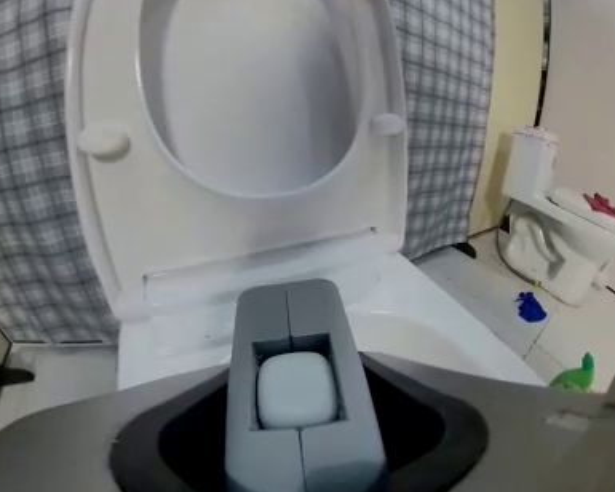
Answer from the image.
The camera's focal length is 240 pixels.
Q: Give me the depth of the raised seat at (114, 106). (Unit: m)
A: Roughly 0.140m.
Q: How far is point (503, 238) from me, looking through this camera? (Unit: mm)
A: Maybe 1138mm.
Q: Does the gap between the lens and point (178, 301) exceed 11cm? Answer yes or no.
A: Yes.
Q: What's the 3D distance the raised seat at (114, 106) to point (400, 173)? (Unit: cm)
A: Just about 31.9cm.
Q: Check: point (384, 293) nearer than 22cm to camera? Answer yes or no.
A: No.
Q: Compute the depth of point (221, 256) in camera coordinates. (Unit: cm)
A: Around 24.0cm.
